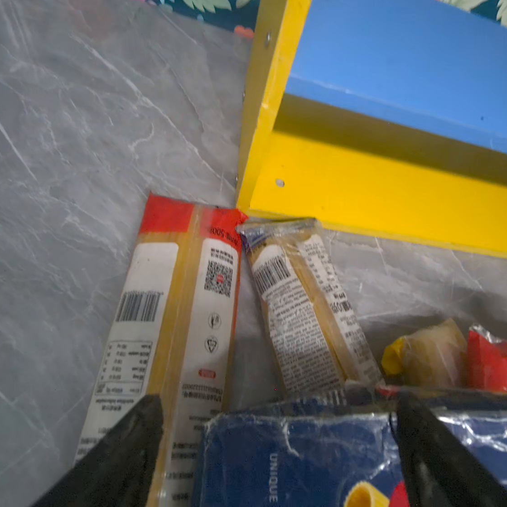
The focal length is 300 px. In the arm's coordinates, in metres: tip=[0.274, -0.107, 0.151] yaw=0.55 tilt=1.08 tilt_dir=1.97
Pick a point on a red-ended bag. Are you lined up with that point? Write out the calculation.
Red-ended bag: at (497, 369)
Going straight down, the gripper lands at: (237, 431)
Error right in the picture ≈ 0.196 m
Error up in the picture ≈ 0.040 m
Picture right, in the arm's axes = (cos(yaw), sin(yaw)) = (cos(0.55), sin(0.55)) = (0.853, 0.523)
Picture up, in the arm's axes = (-sin(yaw), cos(yaw)) = (-0.523, 0.853)
Move = error right × picture right + error up × picture up = 0.196 × (0.853, 0.523) + 0.040 × (-0.523, 0.853) = (0.146, 0.137) m
New position = tip + move = (0.274, -0.107) + (0.146, 0.137) = (0.420, 0.030) m
Length of the move = √(0.146² + 0.137²) = 0.200 m
Lined up (within 0.02 m)? 0.200 ≥ 0.02, so no
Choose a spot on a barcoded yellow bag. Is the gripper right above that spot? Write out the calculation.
Barcoded yellow bag: at (168, 354)
Going straight down, the gripper lands at: (237, 431)
Error right in the picture ≈ -0.042 m
Error up in the picture ≈ 0.041 m
Picture right, in the arm's axes = (cos(yaw), sin(yaw)) = (cos(0.55), sin(0.55)) = (0.853, 0.523)
Picture up, in the arm's axes = (-sin(yaw), cos(yaw)) = (-0.523, 0.853)
Move = error right × picture right + error up × picture up = -0.042 × (0.853, 0.523) + 0.041 × (-0.523, 0.853) = (-0.057, 0.013) m
New position = tip + move = (0.274, -0.107) + (-0.057, 0.013) = (0.217, -0.094) m
Length of the move = √((-0.057)² + 0.013²) = 0.058 m
Lined up (within 0.02 m)? 0.058 ≥ 0.02, so no
